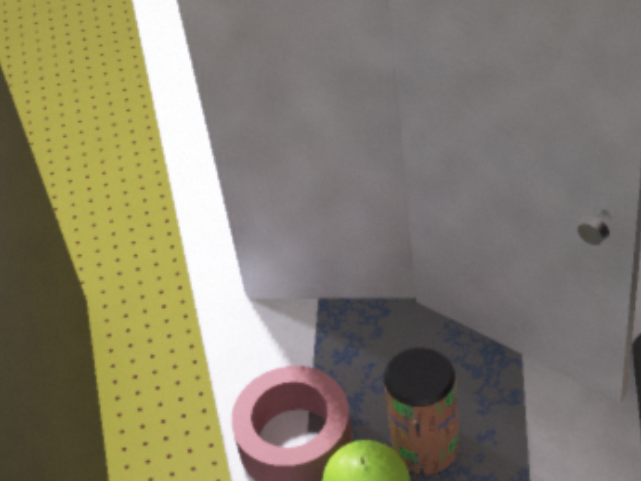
> Is the surface at 170,383 nearer the camera than the surface at 339,236 is? Yes or no?
no
> what depth is the surface at 320,77 at
In meters, please. Roughly is fine.
1.2 m
> Report the depth value at the surface at 218,270. In meters, please. Roughly is fine.
1.5 m
> Give me the direct distance from the surface at 294,173 to the surface at 218,270. In meters, please. Roughly is fine.
0.2 m
> What's the z-distance of the surface at 294,173 from the camera (meters)? Roughly is fine.
1.3 m
> At what distance from the camera does the surface at 352,208 appear (meters)? Roughly is fine.
1.3 m
> Taking depth into account, what's the distance between the surface at 405,361 and the surface at 339,236 (meters)? Roughly is fine.
0.2 m
> How far away from the viewer does the surface at 405,361 sit (meters)? Roughly is fine.
1.2 m
